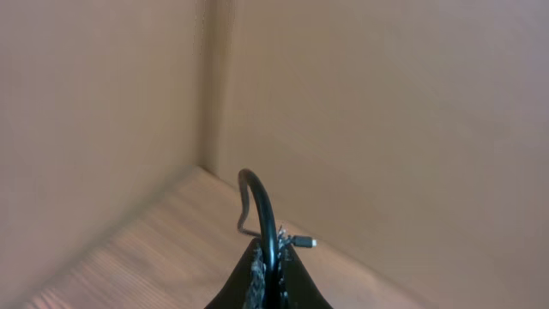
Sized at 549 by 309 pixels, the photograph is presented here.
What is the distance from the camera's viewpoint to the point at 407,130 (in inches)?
16.56

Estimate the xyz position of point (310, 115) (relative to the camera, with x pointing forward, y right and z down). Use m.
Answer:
(0.495, 0.062, -0.070)

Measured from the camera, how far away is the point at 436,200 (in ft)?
1.485

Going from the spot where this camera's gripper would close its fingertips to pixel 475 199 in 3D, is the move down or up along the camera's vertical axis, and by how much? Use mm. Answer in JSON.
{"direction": "down", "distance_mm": 34}

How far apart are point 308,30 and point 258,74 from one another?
126 millimetres

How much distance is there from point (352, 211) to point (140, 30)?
1.603 ft

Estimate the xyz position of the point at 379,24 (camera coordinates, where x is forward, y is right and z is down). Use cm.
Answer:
(36.9, 13.8, -17.3)

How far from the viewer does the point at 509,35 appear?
31.0 cm

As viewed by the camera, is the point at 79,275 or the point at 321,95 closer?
the point at 321,95

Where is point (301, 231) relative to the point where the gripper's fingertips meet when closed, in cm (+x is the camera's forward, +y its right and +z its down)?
(56.1, 6.2, 14.6)

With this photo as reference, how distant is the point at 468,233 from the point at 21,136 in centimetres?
66.2

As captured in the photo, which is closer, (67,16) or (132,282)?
(67,16)

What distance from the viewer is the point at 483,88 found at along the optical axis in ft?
1.138

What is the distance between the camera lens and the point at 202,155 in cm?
71.8

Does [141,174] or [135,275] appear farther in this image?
[141,174]

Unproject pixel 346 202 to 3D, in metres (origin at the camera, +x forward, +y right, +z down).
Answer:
(0.550, 0.141, 0.093)

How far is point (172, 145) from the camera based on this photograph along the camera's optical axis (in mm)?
617

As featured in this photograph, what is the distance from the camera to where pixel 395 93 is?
402 millimetres

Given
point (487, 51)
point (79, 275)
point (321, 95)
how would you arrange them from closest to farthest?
point (487, 51) → point (321, 95) → point (79, 275)

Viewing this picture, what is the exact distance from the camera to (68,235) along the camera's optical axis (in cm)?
48.2

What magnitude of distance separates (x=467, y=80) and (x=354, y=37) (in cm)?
15.6

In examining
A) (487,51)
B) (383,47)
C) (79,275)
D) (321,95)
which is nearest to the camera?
(487,51)

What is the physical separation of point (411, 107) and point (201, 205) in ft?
1.615

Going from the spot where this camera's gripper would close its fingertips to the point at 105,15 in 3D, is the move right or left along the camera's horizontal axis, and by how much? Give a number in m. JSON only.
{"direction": "left", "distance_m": 0.226}

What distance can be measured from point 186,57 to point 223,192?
332 millimetres

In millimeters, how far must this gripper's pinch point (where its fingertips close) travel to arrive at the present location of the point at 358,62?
375

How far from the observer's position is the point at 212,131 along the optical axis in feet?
2.140
